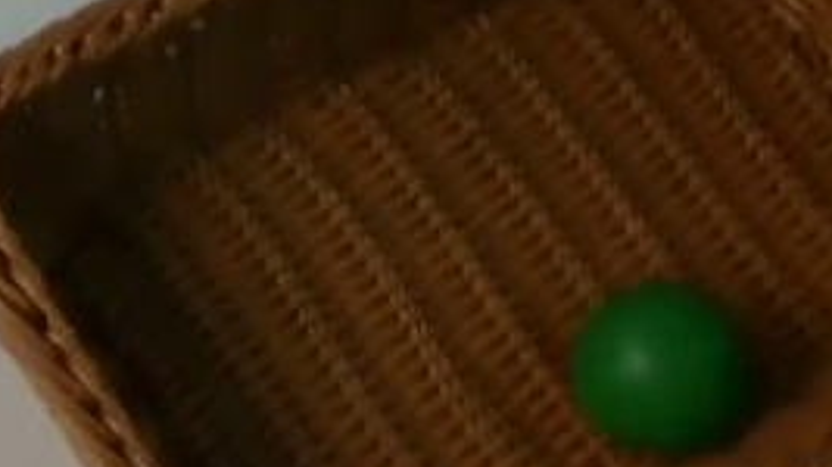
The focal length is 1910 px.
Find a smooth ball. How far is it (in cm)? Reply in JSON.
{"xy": [655, 359], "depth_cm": 47.2}
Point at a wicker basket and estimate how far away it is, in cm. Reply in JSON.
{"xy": [288, 213], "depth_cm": 51.2}
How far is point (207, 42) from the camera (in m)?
0.483
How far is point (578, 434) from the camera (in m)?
0.489
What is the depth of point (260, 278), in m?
0.502
